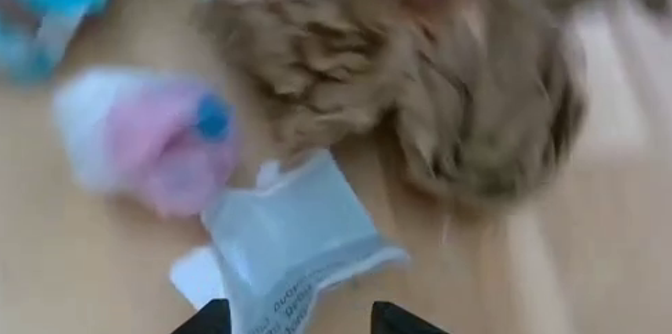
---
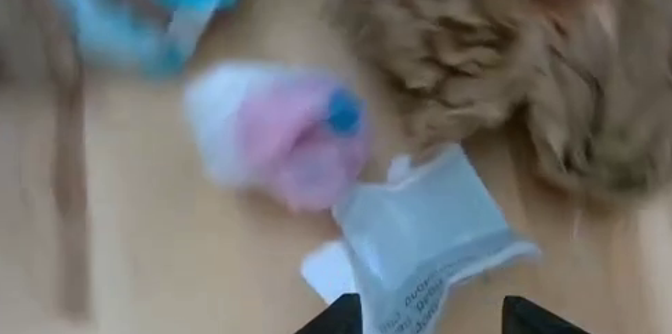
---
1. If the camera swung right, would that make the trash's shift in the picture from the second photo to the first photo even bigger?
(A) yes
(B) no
A
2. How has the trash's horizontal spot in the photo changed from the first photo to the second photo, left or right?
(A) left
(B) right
B
